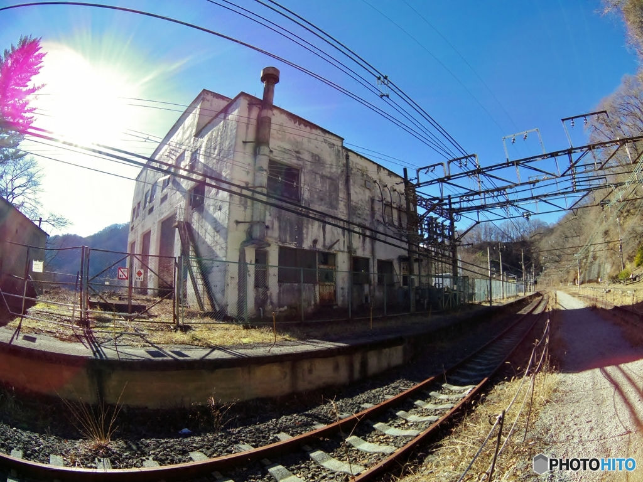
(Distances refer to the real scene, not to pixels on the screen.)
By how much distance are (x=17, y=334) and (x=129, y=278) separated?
3.71m

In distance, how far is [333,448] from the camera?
468 centimetres

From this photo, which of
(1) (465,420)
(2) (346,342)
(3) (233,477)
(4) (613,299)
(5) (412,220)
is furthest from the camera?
(4) (613,299)

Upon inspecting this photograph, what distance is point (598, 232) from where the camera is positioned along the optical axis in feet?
138

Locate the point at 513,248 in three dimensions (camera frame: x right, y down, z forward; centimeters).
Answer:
(4035, 152, 6600)

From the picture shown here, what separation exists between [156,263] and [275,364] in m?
14.2

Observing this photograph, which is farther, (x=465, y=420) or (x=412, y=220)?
(x=412, y=220)

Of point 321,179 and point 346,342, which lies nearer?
point 346,342

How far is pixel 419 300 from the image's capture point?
1961 centimetres

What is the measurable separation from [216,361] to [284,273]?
7628mm

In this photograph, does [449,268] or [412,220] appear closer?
[412,220]

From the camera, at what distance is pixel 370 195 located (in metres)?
19.2

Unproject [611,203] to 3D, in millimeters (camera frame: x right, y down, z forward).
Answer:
(13025, -1679, 14102)

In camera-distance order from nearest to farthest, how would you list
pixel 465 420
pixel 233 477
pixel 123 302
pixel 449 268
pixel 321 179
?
pixel 233 477 < pixel 465 420 < pixel 123 302 < pixel 321 179 < pixel 449 268

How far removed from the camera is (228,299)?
11773 mm

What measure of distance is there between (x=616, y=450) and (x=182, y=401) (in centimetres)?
649

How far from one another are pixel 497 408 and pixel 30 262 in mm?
18832

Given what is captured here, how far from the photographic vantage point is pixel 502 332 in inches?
578

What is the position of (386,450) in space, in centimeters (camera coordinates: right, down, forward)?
(93, 300, 448)

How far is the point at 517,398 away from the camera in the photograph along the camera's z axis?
621 centimetres

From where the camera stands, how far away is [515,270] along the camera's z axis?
75375 mm

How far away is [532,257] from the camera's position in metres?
77.7

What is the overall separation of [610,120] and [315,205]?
18.0 m
